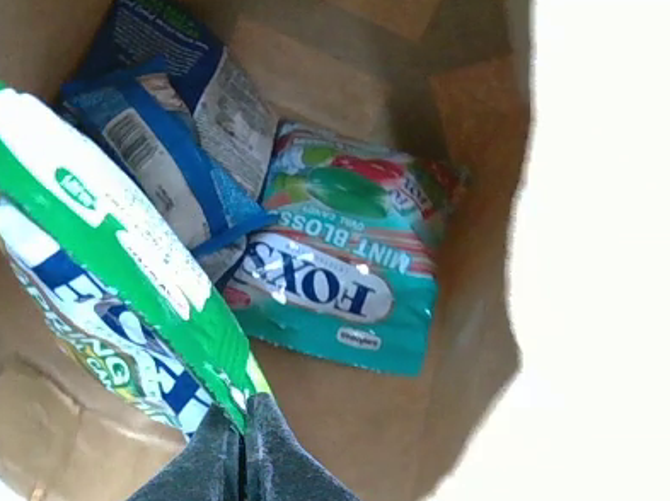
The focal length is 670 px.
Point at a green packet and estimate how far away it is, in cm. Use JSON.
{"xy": [34, 159], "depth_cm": 11.8}
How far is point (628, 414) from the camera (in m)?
0.44
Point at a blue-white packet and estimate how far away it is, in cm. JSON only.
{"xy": [128, 108], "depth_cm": 36.6}
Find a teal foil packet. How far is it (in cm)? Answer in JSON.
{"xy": [333, 283], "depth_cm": 37.9}
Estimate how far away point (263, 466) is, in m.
0.10
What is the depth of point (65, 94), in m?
0.37
